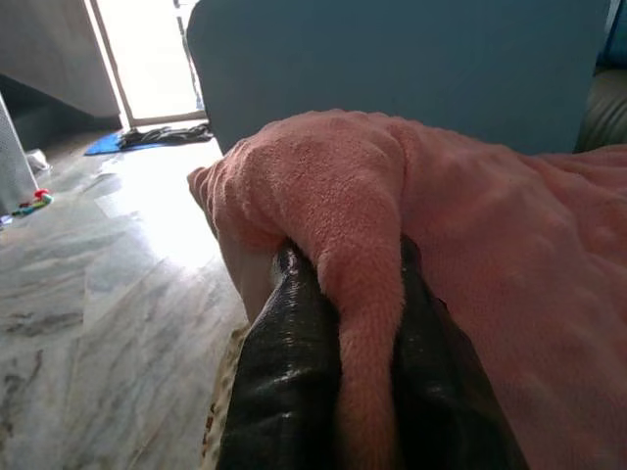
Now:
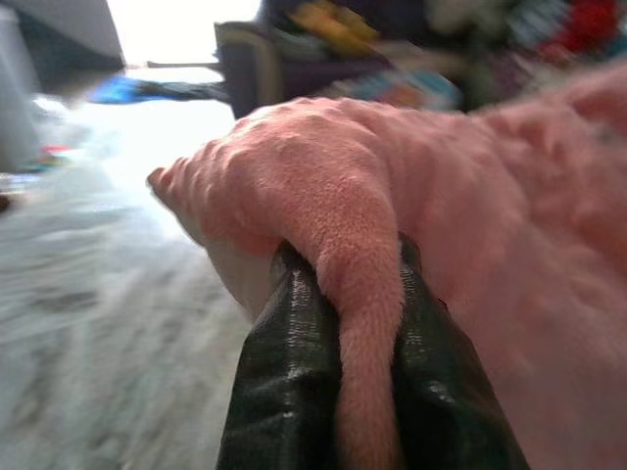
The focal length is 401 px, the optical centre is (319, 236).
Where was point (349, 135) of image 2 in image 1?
moved
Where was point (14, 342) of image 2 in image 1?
out of view
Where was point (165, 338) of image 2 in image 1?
[158, 348]
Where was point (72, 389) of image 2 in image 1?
[48, 411]
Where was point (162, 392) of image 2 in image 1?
[155, 404]
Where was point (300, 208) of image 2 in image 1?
moved
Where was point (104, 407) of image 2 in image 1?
[85, 428]
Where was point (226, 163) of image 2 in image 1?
moved
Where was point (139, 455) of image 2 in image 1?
out of view
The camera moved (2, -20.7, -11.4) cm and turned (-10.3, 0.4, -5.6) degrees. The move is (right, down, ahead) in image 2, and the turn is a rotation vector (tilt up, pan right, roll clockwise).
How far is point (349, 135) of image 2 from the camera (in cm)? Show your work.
Same point in image 1: it moved, so can't triangulate
Depth by eye ≈ 9.7 cm
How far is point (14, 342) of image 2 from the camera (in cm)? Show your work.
Same point in image 1: out of view, so can't triangulate
Depth by eye ≈ 98.6 cm
